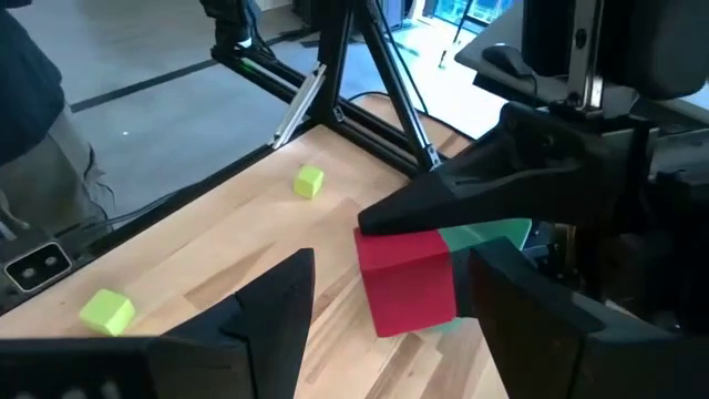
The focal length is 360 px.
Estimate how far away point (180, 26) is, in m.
2.456
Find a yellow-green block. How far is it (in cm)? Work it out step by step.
Location: (106, 314)
Edges: (91, 300), (126, 326)
Span in the image = sqrt((126 - 91)**2 + (326 - 300)**2) = 44 px
Actual span ~ 4.0 cm
Depth = focal length * actual span / span in the image = 360 * 4.0 / 44 = 32.7 cm
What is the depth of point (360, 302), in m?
0.416
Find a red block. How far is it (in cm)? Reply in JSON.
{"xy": [404, 259], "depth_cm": 11.9}
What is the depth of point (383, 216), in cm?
13.3
